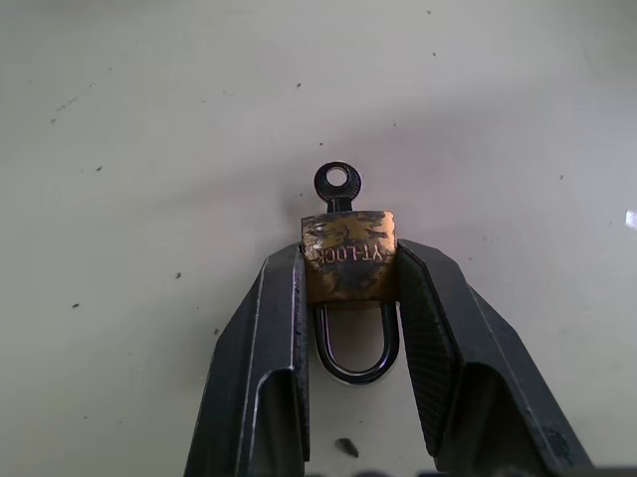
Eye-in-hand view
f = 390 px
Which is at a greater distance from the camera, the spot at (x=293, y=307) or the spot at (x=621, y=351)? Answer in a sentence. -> As for the spot at (x=293, y=307) and the spot at (x=621, y=351), the farther away is the spot at (x=621, y=351).
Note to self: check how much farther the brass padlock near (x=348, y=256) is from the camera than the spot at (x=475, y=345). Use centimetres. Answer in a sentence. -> The brass padlock near (x=348, y=256) sits deeper in the scene than the spot at (x=475, y=345), by 3.0 cm.
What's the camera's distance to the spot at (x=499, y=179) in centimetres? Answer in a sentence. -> Seen from the camera, the spot at (x=499, y=179) lies at a depth of 11.6 cm.
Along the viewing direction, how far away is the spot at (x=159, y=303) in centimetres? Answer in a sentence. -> The camera is separated from the spot at (x=159, y=303) by 10.6 cm.
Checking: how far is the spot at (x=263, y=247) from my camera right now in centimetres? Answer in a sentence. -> The estimated depth of the spot at (x=263, y=247) from the camera is 11.2 cm.
